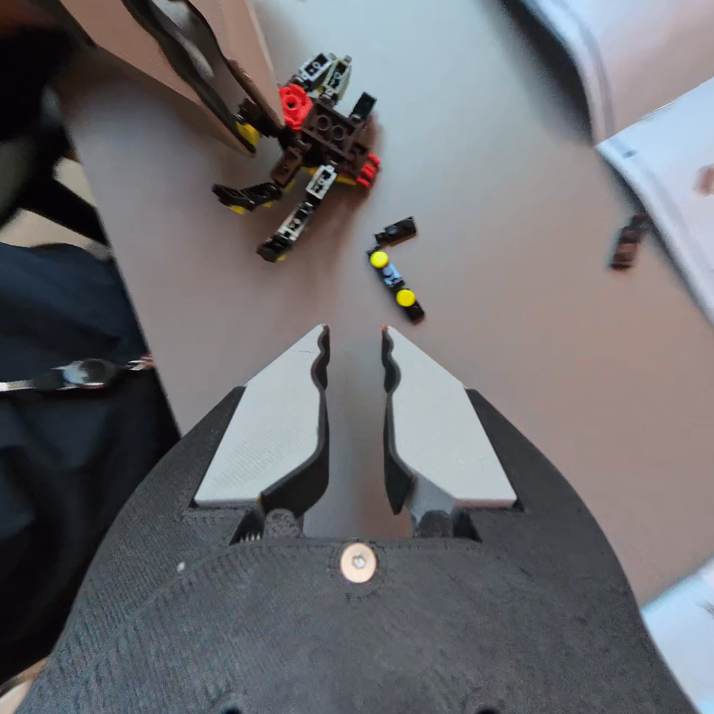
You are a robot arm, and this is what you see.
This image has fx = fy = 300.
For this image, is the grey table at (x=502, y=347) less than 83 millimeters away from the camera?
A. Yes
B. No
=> B.
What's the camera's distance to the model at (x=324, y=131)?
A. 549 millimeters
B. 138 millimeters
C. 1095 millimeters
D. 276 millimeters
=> B.
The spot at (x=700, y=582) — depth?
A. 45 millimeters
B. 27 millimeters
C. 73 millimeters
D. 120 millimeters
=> D.
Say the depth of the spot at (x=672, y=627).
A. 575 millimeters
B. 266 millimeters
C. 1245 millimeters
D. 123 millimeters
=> D.
